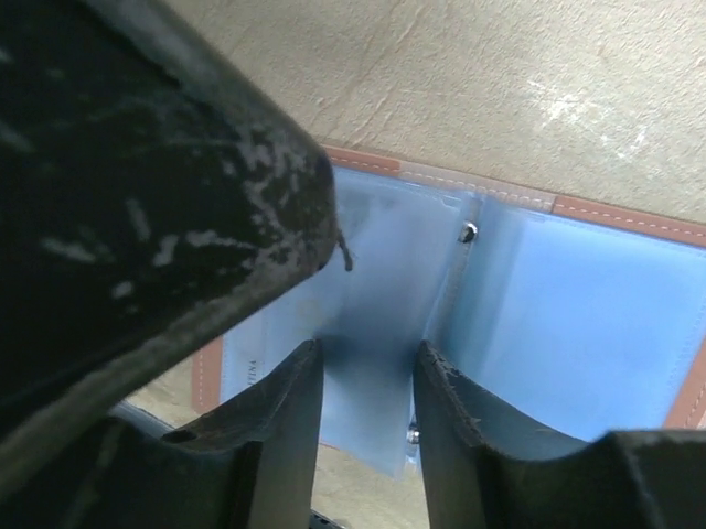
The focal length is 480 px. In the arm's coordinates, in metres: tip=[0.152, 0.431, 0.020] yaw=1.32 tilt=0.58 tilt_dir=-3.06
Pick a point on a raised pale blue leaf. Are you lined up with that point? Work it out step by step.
Raised pale blue leaf: at (373, 309)
Spot straight below the gripper: (370, 353)
Error right in the image ≈ 0.001 m
Error up in the image ≈ 0.015 m
Image right, in the arm's axes = (cos(yaw), sin(yaw)) = (cos(1.32), sin(1.32)) = (0.248, 0.969)
Image up, in the arm's axes = (-sin(yaw), cos(yaw)) = (-0.969, 0.248)
Move = error right × image right + error up × image up = 0.001 × (0.248, 0.969) + 0.015 × (-0.969, 0.248) = (-0.014, 0.005) m
Goal = tip + move = (0.152, 0.431) + (-0.014, 0.005) = (0.138, 0.436) m
Distance to move = √((-0.014)² + 0.005²) = 0.015 m
Lined up (within 0.02 m)? 0.015 < 0.02, so yes
